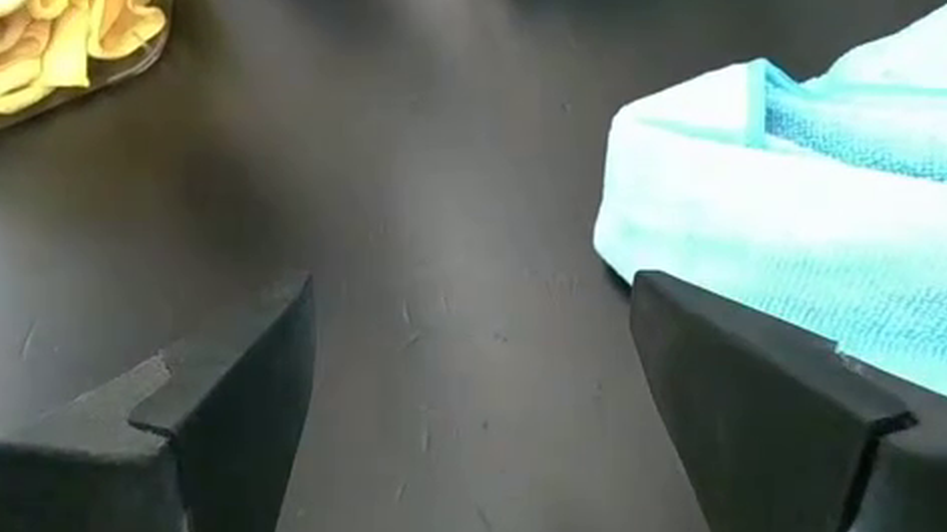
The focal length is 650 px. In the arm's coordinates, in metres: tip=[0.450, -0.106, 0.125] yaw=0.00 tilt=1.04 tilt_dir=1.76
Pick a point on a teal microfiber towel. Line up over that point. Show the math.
Teal microfiber towel: at (835, 195)
Where the gripper would land: (567, 486)
Gap right in the picture ≈ 0.086 m
Gap up in the picture ≈ 0.055 m
Picture right, in the arm's axes = (cos(yaw), sin(yaw)) = (cos(0.00), sin(0.00)) = (1.000, 0.000)
Picture up, in the arm's axes = (-sin(yaw), cos(yaw)) = (0.000, 1.000)
Move = gap right * picture right + gap up * picture up = 0.086 * (1.000, 0.000) + 0.055 * (0.000, 1.000) = (0.086, 0.055) m
Goal = tip + move = (0.450, -0.106) + (0.086, 0.055) = (0.536, -0.051) m
Length of the move = sqrt(0.086^2 + 0.055^2) = 0.102 m
Already lined up (within 0.02 m)? 0.102 >= 0.02, so no
